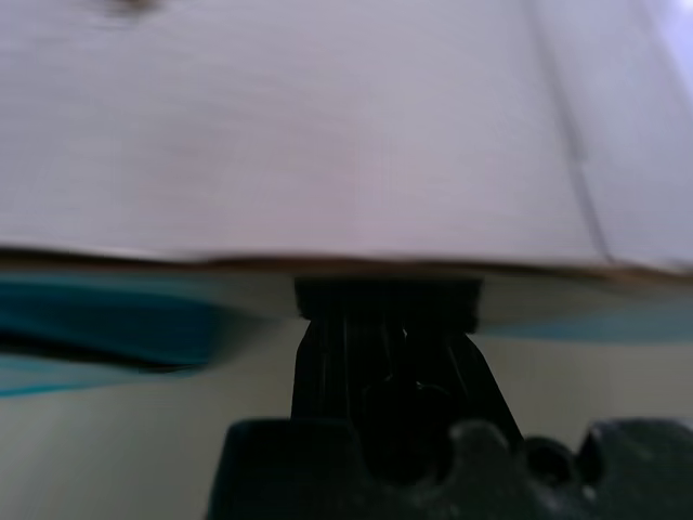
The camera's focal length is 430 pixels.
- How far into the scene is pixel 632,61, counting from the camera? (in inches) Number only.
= 2.5
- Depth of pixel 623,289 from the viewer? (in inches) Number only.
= 3.3
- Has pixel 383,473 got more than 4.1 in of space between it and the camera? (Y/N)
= N
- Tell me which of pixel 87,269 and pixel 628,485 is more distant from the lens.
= pixel 87,269
